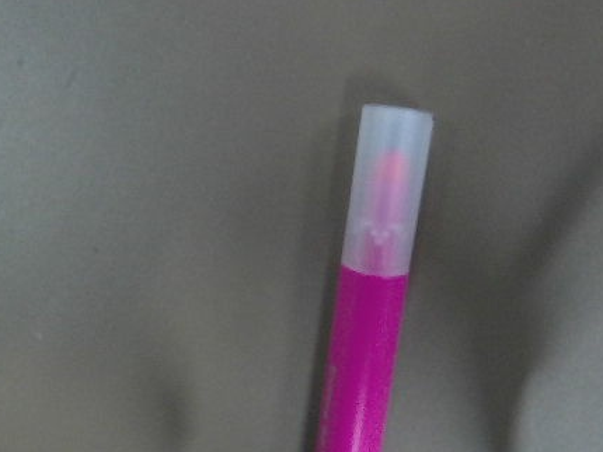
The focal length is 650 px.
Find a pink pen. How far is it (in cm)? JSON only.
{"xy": [393, 142], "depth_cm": 13.8}
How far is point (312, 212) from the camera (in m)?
0.15
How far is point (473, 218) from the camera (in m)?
0.15
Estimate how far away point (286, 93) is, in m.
0.15
